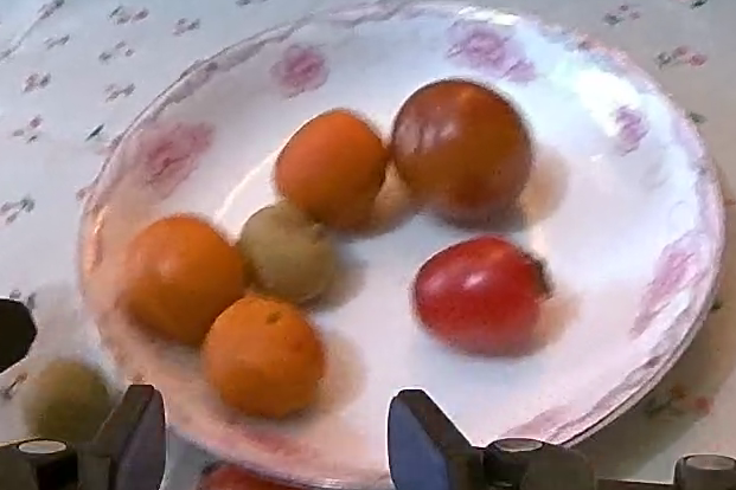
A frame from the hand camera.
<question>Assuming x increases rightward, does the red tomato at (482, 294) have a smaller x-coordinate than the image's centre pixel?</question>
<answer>No.</answer>
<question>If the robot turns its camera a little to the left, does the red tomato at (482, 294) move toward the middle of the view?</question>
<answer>No.</answer>
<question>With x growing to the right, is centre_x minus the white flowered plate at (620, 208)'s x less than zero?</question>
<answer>Yes.</answer>
